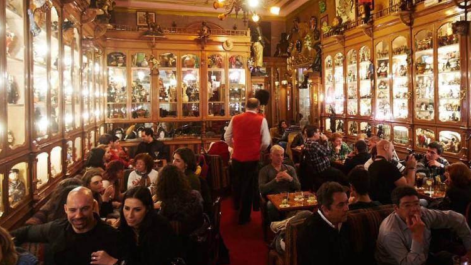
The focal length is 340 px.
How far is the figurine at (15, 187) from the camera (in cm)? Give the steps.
Endpoints: (14, 168), (14, 206)
True span ≈ 35.0 cm
Span in pixels = 206 - 168 = 38 px
Distance = focal length * true span / span in pixels = 340 * 35.0 / 38 = 313.2 cm
